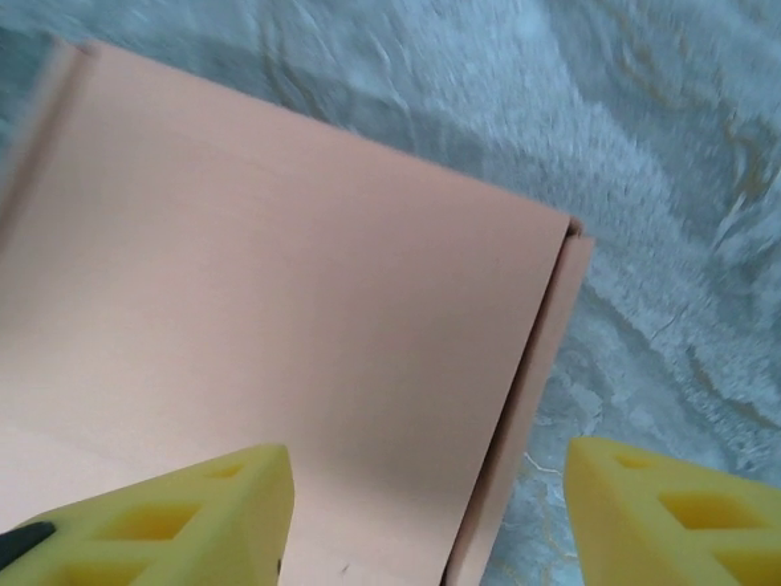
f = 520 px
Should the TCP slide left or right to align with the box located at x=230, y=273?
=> Left, that's it.
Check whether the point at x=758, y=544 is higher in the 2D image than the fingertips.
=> No.
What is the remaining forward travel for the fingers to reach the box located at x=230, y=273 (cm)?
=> Close to 5.2 centimeters.
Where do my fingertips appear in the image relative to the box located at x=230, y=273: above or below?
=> In the image, the fingertips are below the box located at x=230, y=273.
